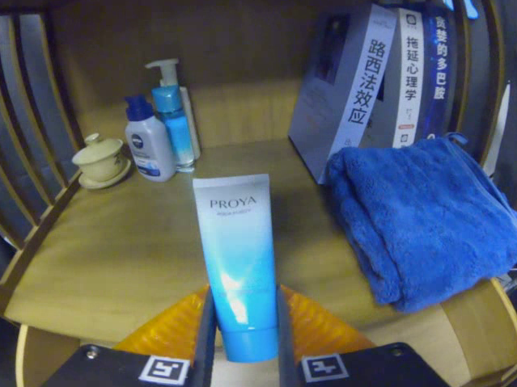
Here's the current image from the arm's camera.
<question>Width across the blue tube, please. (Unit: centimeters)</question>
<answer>3.4 cm</answer>
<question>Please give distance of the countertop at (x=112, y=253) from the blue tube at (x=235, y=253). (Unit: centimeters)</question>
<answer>19.3 cm</answer>
